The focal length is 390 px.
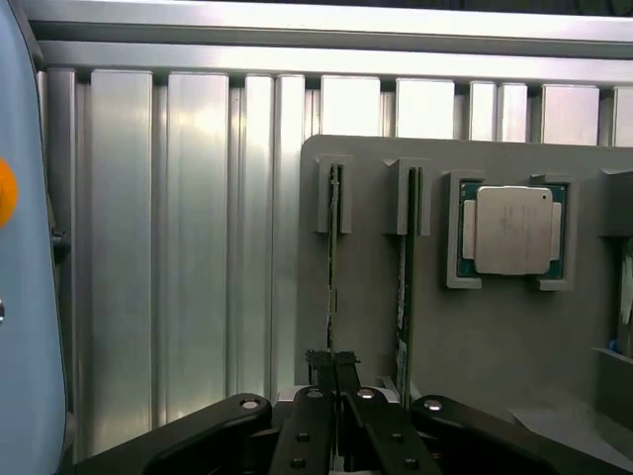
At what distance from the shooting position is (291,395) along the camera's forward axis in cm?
11.2

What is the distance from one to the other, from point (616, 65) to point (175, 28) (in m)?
0.24

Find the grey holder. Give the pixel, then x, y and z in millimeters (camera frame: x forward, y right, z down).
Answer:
(495,335), at (205, 95, 50)

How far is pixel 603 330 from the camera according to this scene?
20.7cm

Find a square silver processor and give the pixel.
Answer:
(512, 230)

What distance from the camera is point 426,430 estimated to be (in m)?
0.10

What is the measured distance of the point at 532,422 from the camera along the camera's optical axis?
7.84 inches

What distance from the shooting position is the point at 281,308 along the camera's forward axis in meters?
0.21

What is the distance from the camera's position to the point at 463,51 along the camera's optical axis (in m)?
0.21

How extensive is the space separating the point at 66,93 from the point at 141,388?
0.521ft

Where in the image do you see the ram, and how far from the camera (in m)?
[333, 267], 0.187 m

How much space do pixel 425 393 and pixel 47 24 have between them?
0.27 m

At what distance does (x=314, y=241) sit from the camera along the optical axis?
7.97 inches

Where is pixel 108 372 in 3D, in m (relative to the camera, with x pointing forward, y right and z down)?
(0.205, -0.110, 0.069)

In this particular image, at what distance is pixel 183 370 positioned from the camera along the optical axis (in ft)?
0.68

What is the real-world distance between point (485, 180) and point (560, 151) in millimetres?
44

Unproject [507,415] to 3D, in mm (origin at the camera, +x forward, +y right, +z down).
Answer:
(208, 103, 93)
